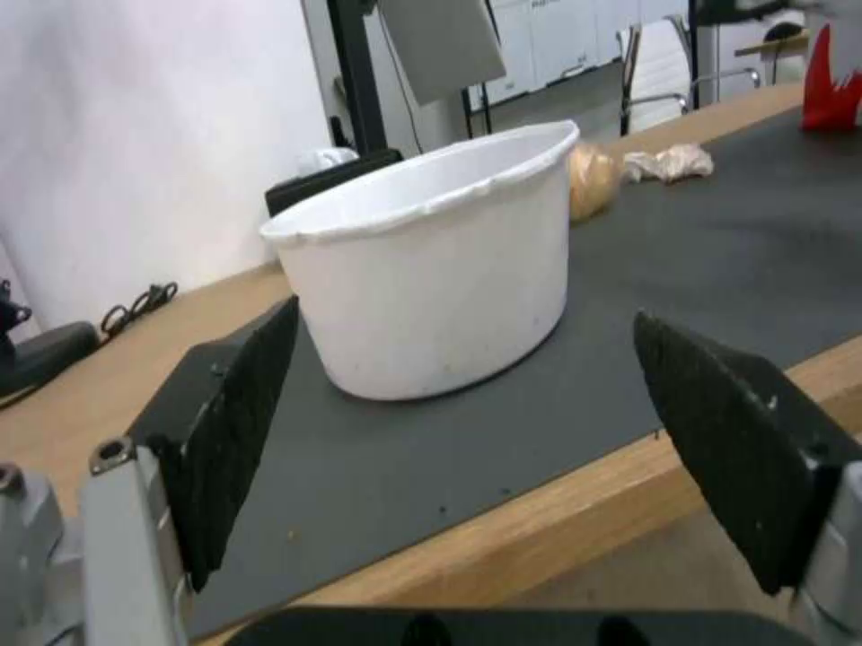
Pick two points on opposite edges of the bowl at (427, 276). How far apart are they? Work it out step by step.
Physical size: about 17.8 cm
Edge pixels: (306, 320), (568, 225)
Size in pixels = sqrt((568 - 306)^2 + (320 - 225)^2) = 279 px
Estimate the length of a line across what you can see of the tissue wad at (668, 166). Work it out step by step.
Physical size: about 3.6 cm
Edge pixels: (666, 149), (671, 181)
Size in pixels = sqrt((671 - 666)^2 + (181 - 149)^2) = 32 px
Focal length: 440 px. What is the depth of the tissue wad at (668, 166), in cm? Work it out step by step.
Distance from the camera = focal length * physical size / size in pixels = 440 * 3.6 / 32 = 49.5 cm
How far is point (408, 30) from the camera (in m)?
1.820
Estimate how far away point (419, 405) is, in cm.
27.5
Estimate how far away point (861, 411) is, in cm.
20.5
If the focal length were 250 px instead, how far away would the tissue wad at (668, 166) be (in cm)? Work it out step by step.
Distance from the camera = focal length * physical size / size in pixels = 250 * 3.6 / 32 = 28.1 cm
